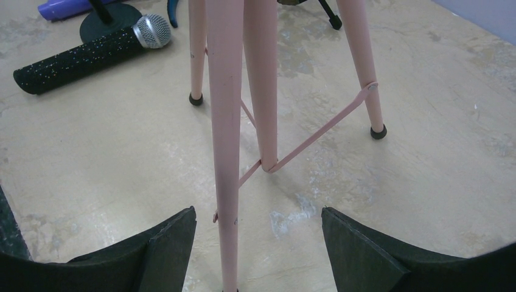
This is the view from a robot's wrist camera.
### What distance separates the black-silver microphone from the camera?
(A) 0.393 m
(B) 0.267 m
(A) 0.393 m

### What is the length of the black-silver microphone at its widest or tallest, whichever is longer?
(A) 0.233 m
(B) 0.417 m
(A) 0.233 m

